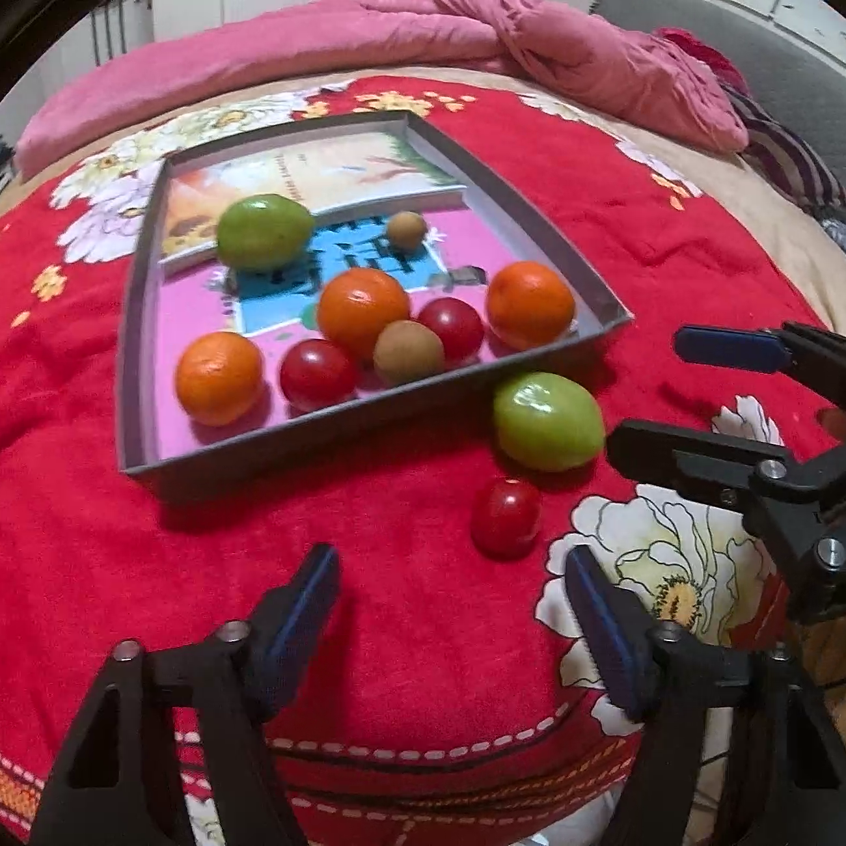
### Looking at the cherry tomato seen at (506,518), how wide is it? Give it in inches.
1.0 in

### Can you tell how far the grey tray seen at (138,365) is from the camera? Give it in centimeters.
13.3 cm

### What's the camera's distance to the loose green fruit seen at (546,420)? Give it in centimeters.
14.9 cm

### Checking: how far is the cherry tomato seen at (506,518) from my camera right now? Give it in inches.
5.6 in

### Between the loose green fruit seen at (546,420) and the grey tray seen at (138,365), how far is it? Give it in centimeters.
17.7 cm

